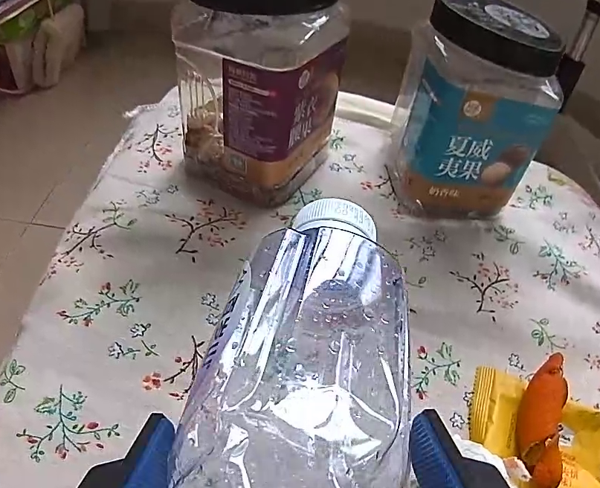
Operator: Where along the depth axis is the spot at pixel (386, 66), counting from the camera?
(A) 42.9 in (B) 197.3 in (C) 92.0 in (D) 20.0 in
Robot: (A) 42.9 in
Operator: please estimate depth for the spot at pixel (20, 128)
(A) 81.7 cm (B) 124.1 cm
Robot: (A) 81.7 cm
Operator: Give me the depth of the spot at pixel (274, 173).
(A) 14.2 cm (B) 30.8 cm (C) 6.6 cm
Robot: (B) 30.8 cm
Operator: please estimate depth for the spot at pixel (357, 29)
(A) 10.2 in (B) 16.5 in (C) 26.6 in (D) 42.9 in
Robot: (D) 42.9 in
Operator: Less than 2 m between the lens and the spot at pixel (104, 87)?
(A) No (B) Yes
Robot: (B) Yes
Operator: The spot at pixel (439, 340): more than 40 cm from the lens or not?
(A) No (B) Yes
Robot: (A) No
